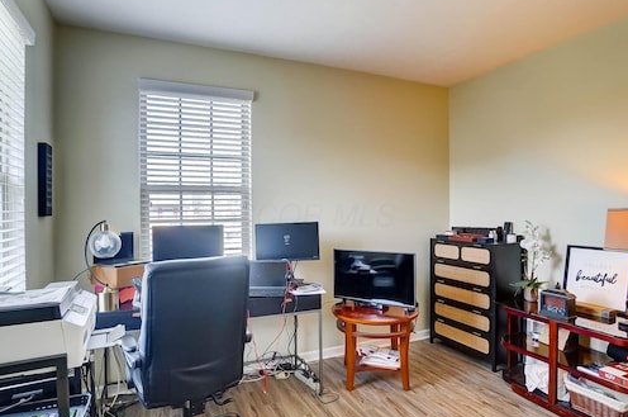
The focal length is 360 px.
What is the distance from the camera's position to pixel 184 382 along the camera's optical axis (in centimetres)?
183

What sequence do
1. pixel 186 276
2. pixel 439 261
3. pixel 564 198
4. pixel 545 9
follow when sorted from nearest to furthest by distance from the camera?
pixel 186 276 < pixel 545 9 < pixel 564 198 < pixel 439 261

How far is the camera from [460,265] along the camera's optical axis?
11.0ft

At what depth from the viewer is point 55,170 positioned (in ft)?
8.45

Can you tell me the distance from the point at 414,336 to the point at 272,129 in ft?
8.45

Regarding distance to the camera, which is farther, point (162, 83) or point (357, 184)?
point (357, 184)

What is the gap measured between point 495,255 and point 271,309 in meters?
1.91

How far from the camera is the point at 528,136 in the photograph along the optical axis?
327cm

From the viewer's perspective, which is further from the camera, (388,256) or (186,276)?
(388,256)

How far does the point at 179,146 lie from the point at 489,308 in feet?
9.64

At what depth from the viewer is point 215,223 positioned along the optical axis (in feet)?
10.0

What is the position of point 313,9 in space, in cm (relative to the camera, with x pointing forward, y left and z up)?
(247, 0, 134)

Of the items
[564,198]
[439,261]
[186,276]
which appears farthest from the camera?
[439,261]

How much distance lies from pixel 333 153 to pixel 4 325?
2821 mm

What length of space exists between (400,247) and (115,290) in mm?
2611

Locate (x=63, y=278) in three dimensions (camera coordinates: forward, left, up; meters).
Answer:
(2.56, 1.78, -0.50)

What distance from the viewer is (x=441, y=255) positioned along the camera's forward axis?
357 centimetres

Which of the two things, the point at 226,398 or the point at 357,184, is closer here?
the point at 226,398

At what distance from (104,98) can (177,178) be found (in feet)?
2.54

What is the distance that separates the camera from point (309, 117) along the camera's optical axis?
3.38m

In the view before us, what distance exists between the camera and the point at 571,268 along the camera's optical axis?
2.86 metres

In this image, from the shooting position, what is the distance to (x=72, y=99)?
2642mm

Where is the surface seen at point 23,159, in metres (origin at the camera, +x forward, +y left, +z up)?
(1.98, 1.59, 0.27)
